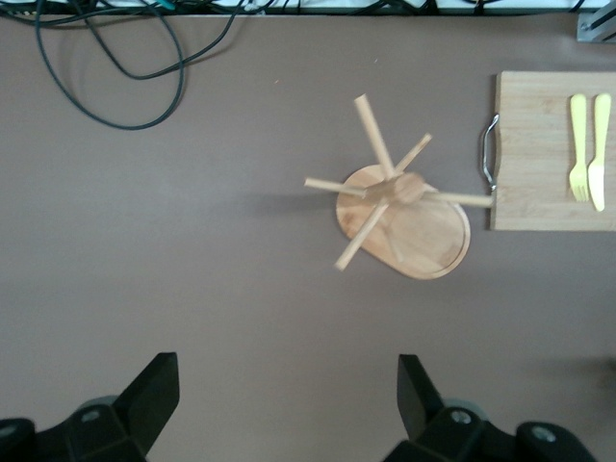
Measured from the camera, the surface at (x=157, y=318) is 59.5 centimeters away.
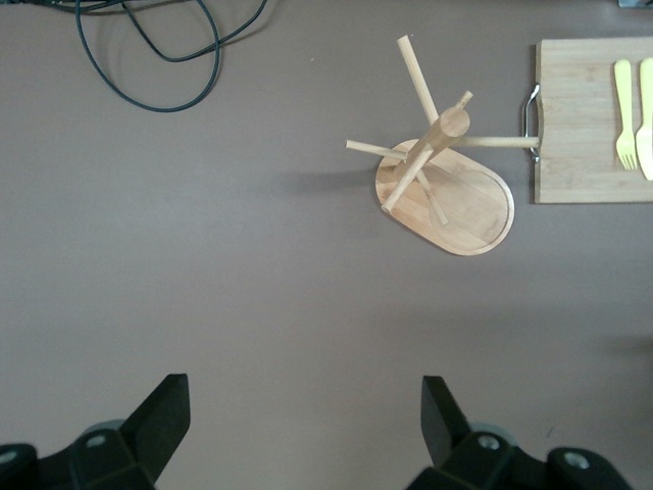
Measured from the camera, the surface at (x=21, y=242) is 62.3 centimeters away.
